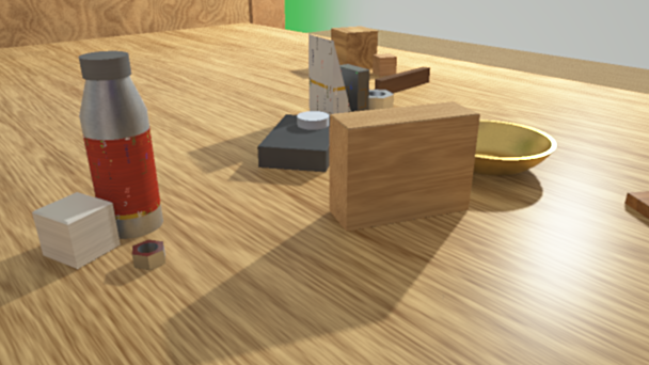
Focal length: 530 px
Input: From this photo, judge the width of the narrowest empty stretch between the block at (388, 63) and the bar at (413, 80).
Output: 5.4 cm.
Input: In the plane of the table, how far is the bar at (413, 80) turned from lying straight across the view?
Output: 46°.
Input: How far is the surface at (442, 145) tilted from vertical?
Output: 0°.
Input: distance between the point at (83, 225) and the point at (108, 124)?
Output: 6.5 cm.
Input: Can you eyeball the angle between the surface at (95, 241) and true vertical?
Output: 0°.
